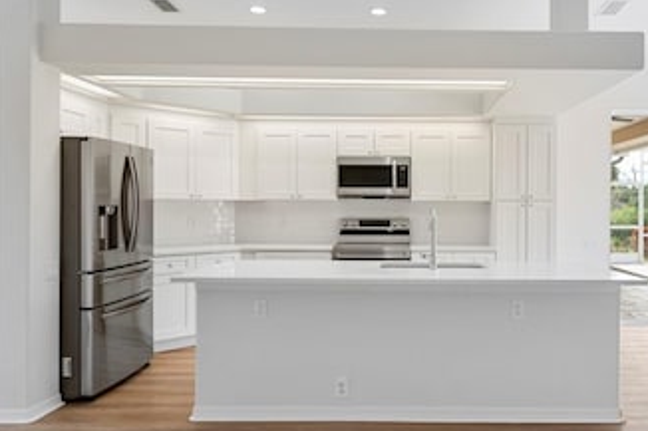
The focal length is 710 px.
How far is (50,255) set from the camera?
4.68 meters

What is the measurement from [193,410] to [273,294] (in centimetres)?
89

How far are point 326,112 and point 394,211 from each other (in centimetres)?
134

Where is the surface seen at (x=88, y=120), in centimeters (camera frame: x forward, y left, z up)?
(621, 197, 81)

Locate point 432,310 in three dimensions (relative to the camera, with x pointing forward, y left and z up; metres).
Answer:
(4.36, -0.68, -0.59)

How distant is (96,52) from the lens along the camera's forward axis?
14.8 ft

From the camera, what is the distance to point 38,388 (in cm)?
460

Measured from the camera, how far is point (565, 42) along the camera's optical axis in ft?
14.2

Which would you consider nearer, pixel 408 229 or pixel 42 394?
pixel 42 394

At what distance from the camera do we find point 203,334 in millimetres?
4508

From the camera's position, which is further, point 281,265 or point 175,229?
point 175,229

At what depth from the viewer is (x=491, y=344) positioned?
4.33 meters

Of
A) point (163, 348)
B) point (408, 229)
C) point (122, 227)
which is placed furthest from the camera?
point (408, 229)

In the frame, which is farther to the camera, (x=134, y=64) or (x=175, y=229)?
(x=175, y=229)

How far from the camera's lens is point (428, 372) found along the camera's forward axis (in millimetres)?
4365

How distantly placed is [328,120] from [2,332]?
4060mm

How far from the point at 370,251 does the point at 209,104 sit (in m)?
2.24

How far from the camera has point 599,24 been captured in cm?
606

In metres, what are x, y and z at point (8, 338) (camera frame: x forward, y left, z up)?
(4.47, 1.88, -0.74)

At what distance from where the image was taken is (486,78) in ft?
15.2

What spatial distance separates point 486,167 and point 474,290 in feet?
11.2

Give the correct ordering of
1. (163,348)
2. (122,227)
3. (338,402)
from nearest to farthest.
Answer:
(338,402), (122,227), (163,348)

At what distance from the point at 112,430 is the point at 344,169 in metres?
3.94
